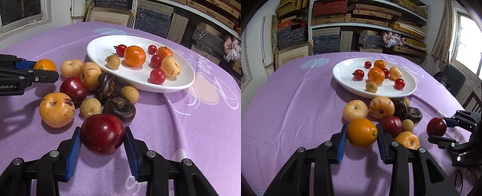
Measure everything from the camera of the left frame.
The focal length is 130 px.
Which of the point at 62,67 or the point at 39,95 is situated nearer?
the point at 39,95

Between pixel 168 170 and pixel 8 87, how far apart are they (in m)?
0.16

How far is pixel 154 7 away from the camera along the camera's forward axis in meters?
1.06

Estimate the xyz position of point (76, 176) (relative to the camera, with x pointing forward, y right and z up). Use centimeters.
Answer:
(10.9, -4.5, -8.4)

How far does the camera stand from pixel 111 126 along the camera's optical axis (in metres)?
0.10

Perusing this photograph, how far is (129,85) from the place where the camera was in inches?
7.51

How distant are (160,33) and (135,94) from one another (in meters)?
1.31

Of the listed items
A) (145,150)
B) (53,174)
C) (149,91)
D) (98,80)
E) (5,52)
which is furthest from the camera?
(5,52)

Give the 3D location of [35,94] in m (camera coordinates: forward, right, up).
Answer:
(0.180, -0.145, 0.006)

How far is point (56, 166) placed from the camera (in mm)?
62

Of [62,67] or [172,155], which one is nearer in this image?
[172,155]

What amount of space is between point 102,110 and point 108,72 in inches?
2.44

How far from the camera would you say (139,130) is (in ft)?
0.55

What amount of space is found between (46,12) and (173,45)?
4.577 feet

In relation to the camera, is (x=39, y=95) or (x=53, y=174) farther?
(x=39, y=95)

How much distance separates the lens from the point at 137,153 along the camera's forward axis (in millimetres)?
82

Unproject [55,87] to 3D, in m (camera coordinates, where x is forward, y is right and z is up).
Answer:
(0.202, -0.115, 0.020)

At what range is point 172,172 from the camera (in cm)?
6.7

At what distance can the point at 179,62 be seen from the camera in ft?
1.01

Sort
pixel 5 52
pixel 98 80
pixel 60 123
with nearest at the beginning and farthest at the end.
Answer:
pixel 60 123, pixel 98 80, pixel 5 52

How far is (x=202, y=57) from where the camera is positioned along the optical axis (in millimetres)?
523

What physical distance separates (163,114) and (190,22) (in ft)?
4.50

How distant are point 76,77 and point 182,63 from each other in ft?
0.90
